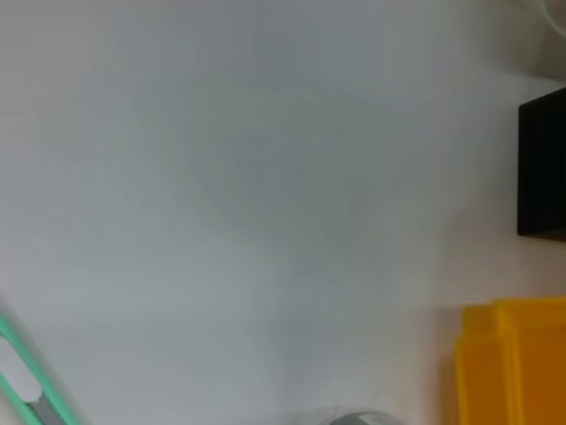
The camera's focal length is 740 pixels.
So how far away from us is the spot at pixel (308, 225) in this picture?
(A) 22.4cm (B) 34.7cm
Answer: B
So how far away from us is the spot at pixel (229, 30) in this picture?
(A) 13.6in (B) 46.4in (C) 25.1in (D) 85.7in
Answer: A
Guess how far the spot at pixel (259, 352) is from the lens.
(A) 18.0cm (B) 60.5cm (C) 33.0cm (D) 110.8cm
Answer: C
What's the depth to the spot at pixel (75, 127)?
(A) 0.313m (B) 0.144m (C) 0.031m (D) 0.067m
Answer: A
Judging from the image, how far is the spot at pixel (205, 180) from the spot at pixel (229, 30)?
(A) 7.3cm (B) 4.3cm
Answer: A
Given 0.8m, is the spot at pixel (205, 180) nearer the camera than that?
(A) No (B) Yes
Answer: B
